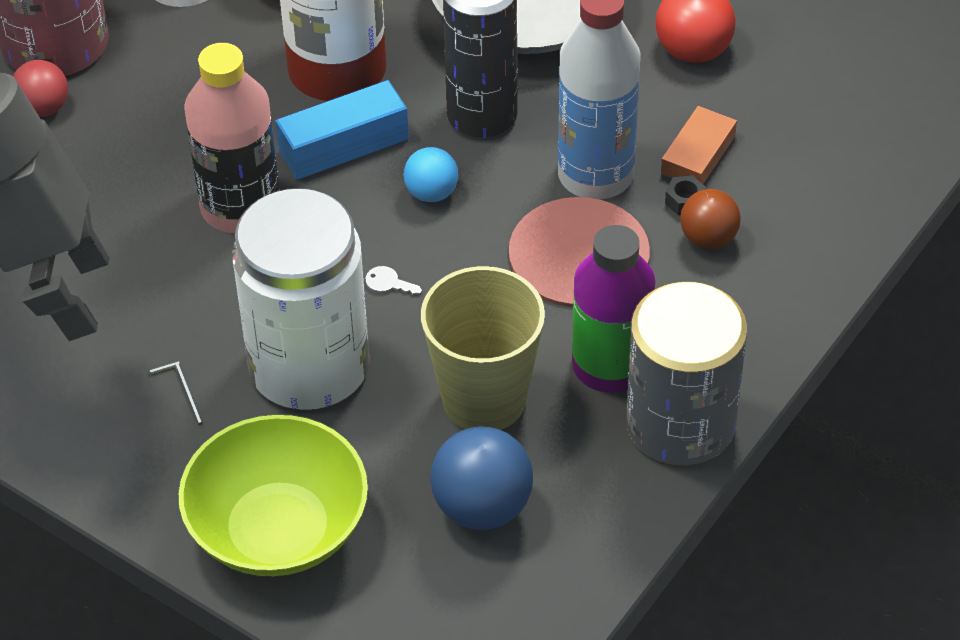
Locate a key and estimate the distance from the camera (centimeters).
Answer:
(388, 282), 170.8 centimeters

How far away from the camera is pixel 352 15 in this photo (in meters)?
1.763

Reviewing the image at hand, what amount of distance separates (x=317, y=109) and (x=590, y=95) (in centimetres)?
21.8

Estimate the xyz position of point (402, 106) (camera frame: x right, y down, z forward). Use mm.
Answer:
(-57, -157, 1772)

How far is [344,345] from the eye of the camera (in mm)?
1599

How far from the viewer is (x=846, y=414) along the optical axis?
8.066ft

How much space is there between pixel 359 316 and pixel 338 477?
108 millimetres

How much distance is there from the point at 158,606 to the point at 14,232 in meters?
0.942

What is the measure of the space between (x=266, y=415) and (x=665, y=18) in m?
0.445

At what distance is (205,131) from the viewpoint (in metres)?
1.666

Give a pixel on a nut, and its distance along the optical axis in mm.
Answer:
(680, 188), 1758 mm

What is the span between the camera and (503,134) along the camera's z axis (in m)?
1.802

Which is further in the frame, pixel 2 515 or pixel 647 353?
pixel 2 515

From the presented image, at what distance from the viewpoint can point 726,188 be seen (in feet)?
5.792

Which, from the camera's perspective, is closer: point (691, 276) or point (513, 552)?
point (513, 552)

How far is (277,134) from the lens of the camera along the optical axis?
5.831 feet

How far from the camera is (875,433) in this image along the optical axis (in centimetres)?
245.1

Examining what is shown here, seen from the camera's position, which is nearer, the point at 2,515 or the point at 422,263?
the point at 422,263

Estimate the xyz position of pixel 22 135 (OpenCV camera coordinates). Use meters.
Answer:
(-0.275, -0.111, 1.449)
